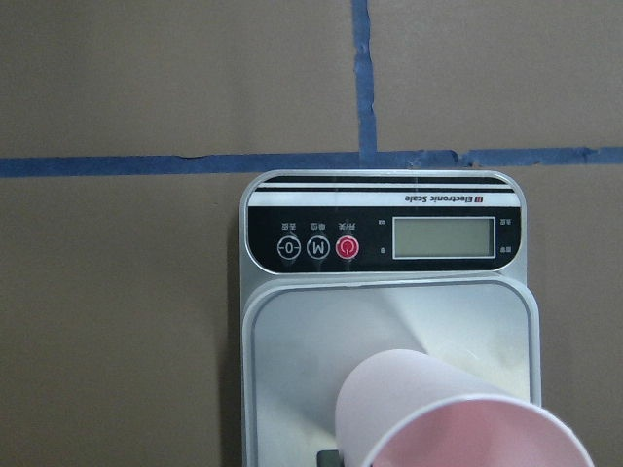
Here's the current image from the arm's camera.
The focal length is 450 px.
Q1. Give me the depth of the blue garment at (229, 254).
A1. I'd need a view that shows the blue garment, and this one doesn't.

Q2. At which pixel can you see the scale, and how far away, in centimetres?
A2. (379, 233), 22.9 cm

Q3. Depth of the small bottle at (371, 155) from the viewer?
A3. I can't tell, because I don't see any small bottle.

